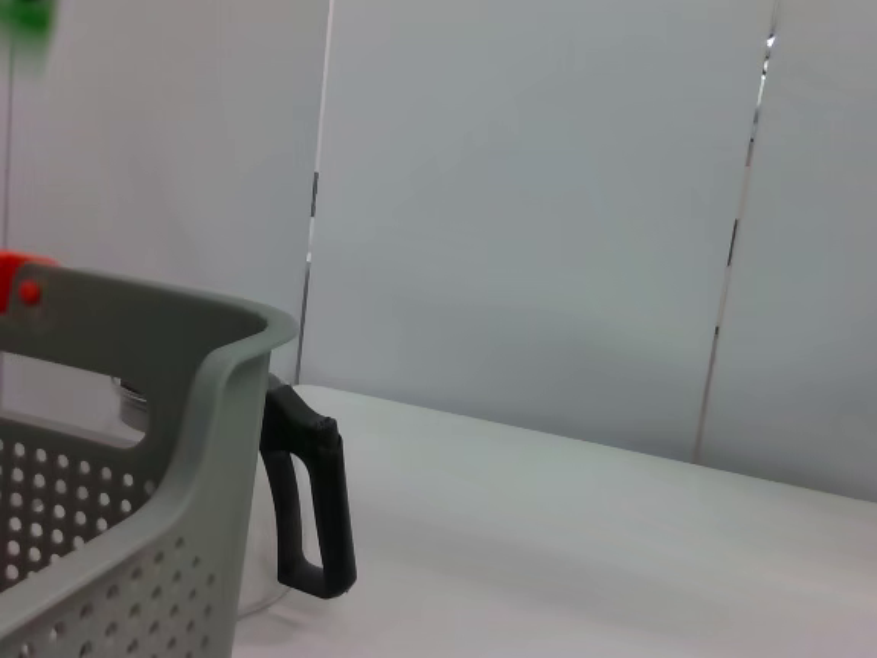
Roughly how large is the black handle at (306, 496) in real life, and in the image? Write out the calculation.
Actual size: about 10.5 cm
Endpoints: (296, 394), (317, 596)
Size in the image = sqrt((317 - 296)^2 + (596 - 394)^2) = 203 px
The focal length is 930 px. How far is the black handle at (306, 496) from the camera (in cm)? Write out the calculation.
Distance from the camera = focal length * actual size / size in the image = 930 * 10.5 / 203 = 48.1 cm
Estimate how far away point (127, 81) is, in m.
0.600
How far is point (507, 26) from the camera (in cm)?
82.4
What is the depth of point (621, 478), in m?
0.761
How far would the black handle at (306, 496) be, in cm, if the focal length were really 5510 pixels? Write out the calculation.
Distance from the camera = focal length * actual size / size in the image = 5510 * 10.5 / 203 = 285.0 cm
